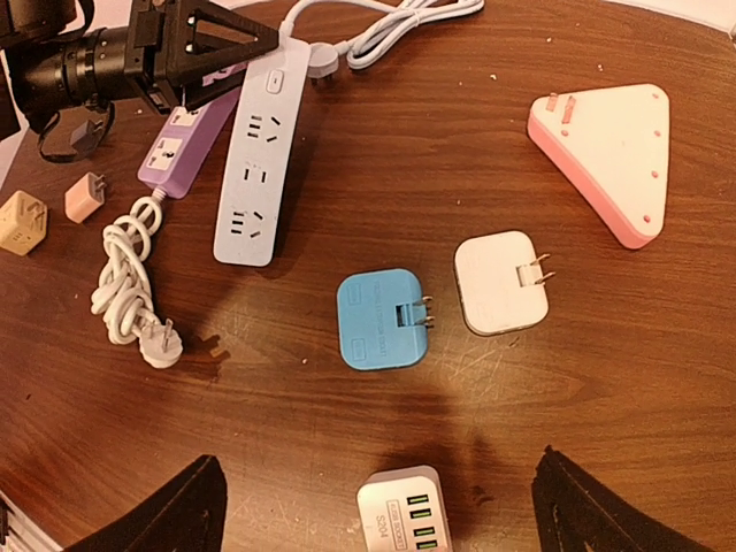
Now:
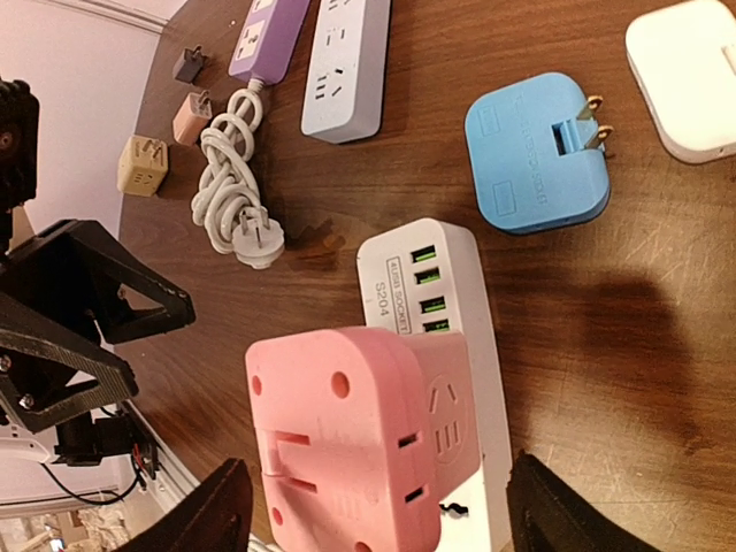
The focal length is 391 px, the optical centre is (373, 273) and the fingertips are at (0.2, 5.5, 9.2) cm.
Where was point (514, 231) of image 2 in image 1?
[362, 370]
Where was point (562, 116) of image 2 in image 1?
[404, 301]
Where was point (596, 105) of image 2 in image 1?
[427, 300]
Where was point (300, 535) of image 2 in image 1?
out of view
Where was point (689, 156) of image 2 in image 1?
[481, 332]
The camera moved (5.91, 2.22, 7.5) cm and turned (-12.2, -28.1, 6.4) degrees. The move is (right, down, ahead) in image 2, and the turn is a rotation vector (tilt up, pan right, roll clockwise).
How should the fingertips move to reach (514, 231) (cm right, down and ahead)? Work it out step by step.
Match in image 1: (362, 370)
Lens distortion: too large to triangulate
Estimated depth ≈ 15.7 cm
Right of the camera ≈ 5.9 cm
Down from the camera ≈ -1.8 cm
Offset = (right, down, depth) - fingertips = (5.9, -1.8, 15.7) - (0.2, 5.5, 9.2) = (5.7, -7.3, 6.5) cm
Between the fingers? no
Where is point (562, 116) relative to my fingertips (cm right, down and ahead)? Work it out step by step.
Match in image 1: (404, 301)
Lens distortion: too large to triangulate
Estimated depth ≈ 13.8 cm
Right of the camera ≈ 7.7 cm
Down from the camera ≈ -6.4 cm
Offset = (right, down, depth) - fingertips = (7.7, -6.4, 13.8) - (0.2, 5.5, 9.2) = (7.5, -11.9, 4.6) cm
Between the fingers? no
